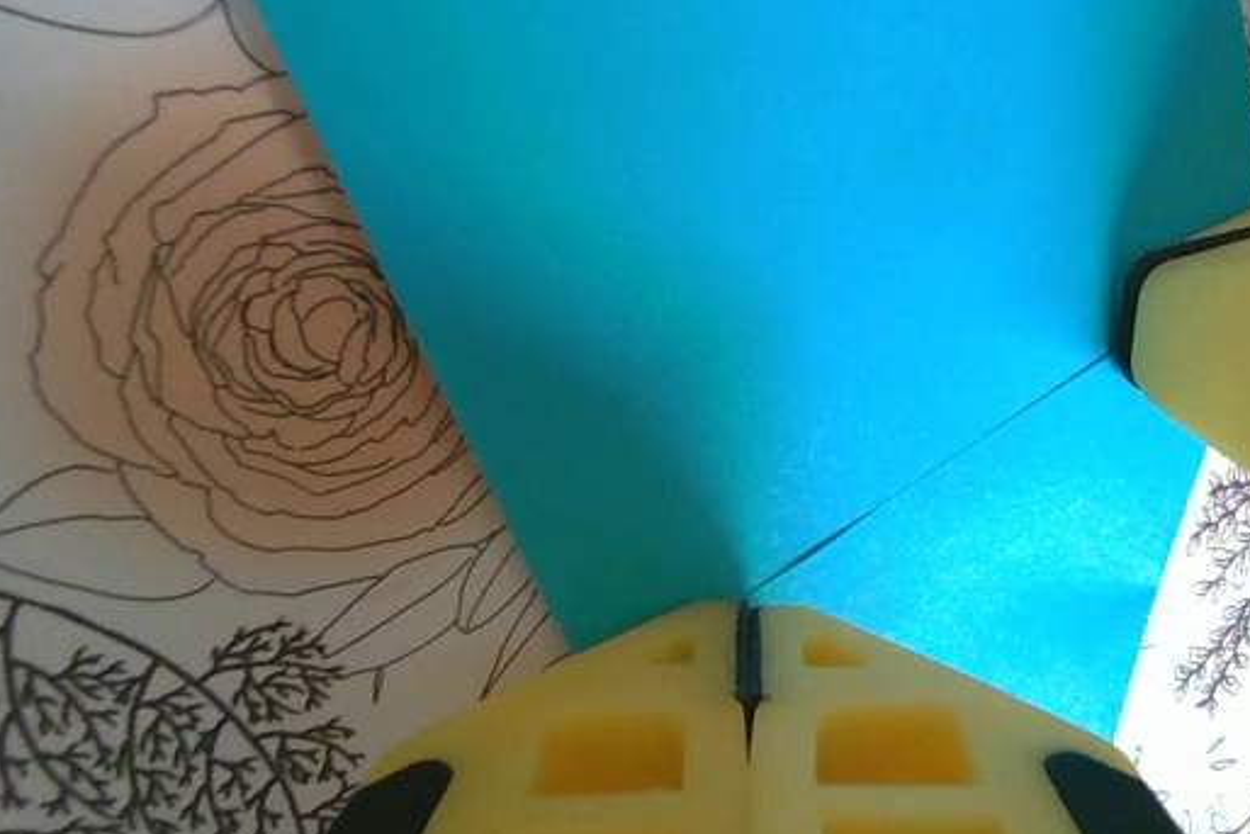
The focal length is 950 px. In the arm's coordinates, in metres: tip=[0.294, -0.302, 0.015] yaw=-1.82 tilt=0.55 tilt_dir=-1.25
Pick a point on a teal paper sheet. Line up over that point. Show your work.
Teal paper sheet: at (764, 74)
Spot straight below the gripper: (738, 644)
Gap right in the image ≈ 0.003 m
Gap up in the image ≈ 0.056 m
Image right, in the arm's axes = (cos(yaw), sin(yaw)) = (cos(-1.82), sin(-1.82)) = (-0.247, -0.969)
Image up, in the arm's axes = (-sin(yaw), cos(yaw)) = (0.969, -0.247)
Move = gap right · image right + gap up · image up = 0.003 · (-0.247, -0.969) + 0.056 · (0.969, -0.247) = (0.054, -0.017) m
Target = tip + move = (0.294, -0.302) + (0.054, -0.017) = (0.348, -0.319) m
Distance to move = √(0.054² + (-0.017)²) = 0.057 m
Lined up before moving (within 0.02 m)? 0.057 ≥ 0.02, so no
